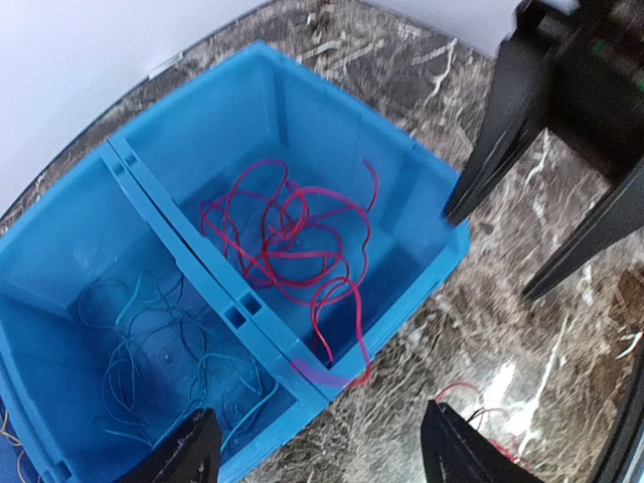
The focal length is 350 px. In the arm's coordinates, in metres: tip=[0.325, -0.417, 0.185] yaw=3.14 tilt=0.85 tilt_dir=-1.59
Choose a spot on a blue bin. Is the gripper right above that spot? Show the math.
Blue bin: pixel (260, 106)
Where the gripper would land: (318, 408)
Gap right in the image: about -0.051 m
Gap up in the image: about 0.257 m
Image right, in the arm's axes = (cos(yaw), sin(yaw)) = (cos(3.14), sin(3.14)) = (-1.000, 0.002)
Image up, in the arm's axes = (-sin(yaw), cos(yaw)) = (-0.002, -1.000)
Move = gap right * image right + gap up * image up = -0.051 * (-1.000, 0.002) + 0.257 * (-0.002, -1.000) = (0.050, -0.257) m
Goal = tip + move = (0.325, -0.417) + (0.050, -0.257) = (0.375, -0.674) m
Length of the move = sqrt(0.050^2 + (-0.257)^2) = 0.262 m
Lined up (within 0.02 m)? 0.262 >= 0.02, so no
